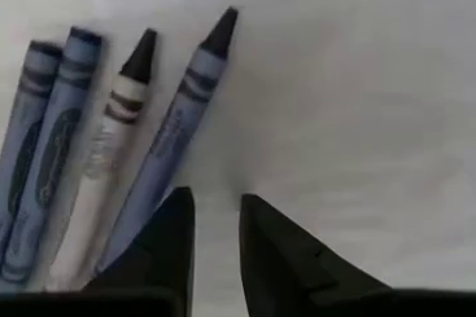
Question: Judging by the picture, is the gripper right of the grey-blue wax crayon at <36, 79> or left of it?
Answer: right

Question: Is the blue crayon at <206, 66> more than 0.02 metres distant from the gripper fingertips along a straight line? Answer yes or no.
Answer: yes

